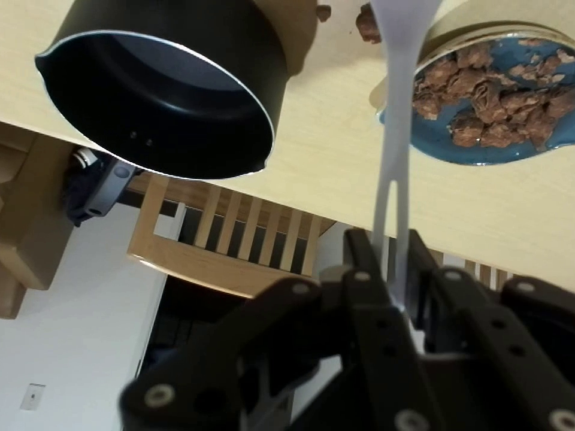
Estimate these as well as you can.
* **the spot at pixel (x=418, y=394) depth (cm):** 7.4
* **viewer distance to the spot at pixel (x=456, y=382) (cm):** 8.7
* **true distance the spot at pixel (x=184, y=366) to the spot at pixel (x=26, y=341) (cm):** 246.5
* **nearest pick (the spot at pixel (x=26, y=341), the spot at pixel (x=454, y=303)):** spot at pixel (x=454, y=303)
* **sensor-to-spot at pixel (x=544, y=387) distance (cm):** 7.4
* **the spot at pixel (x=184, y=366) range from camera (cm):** 9.1
